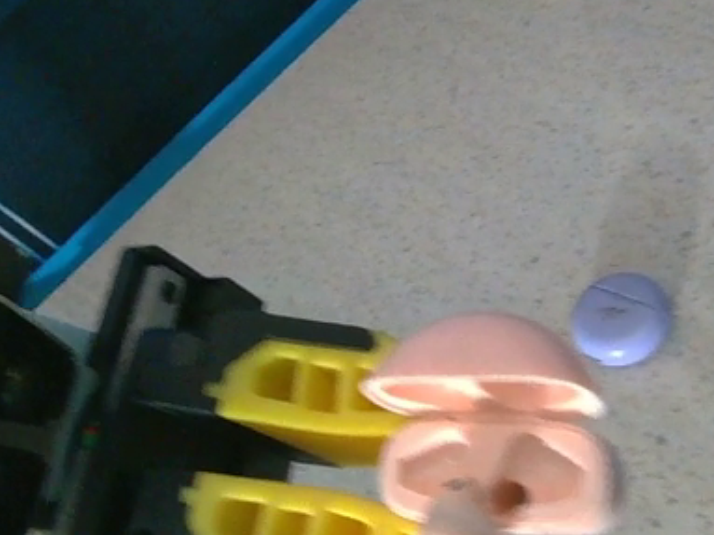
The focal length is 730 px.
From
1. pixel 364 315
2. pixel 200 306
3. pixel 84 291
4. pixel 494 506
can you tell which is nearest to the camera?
pixel 494 506

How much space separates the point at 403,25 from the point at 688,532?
0.503 m

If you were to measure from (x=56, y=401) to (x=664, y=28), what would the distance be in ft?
1.511

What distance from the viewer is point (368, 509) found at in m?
0.150

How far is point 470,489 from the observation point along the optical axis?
13.5 cm

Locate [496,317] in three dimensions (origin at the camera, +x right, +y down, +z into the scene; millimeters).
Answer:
(26, 9, 133)

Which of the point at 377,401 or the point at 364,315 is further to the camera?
the point at 364,315

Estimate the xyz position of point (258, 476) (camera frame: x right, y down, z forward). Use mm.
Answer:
(-27, 58, 202)

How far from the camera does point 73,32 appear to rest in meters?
0.708

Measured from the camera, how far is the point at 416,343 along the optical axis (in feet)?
0.458

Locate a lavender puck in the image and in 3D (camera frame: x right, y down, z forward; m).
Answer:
(621, 319), at (0.128, 0.025, 0.340)

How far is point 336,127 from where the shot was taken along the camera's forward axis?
61.5 cm

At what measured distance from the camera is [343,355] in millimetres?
167

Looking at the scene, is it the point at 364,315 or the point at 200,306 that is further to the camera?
the point at 364,315

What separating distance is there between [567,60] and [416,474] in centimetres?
43.2

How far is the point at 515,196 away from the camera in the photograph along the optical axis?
45.7cm

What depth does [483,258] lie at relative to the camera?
0.441 metres

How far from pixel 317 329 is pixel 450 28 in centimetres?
50.0
